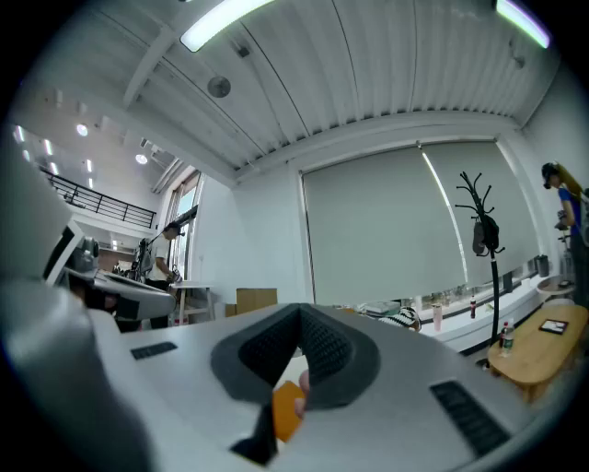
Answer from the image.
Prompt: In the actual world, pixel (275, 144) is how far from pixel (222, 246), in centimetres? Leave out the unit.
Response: 178.9

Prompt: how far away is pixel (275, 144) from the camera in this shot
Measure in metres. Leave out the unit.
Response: 1.821

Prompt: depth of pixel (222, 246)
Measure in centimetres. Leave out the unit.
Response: 208.7

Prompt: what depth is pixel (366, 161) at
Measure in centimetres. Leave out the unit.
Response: 161.0

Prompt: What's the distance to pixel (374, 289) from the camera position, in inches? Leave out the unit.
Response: 51.5

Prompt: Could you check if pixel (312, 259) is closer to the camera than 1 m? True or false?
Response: False.

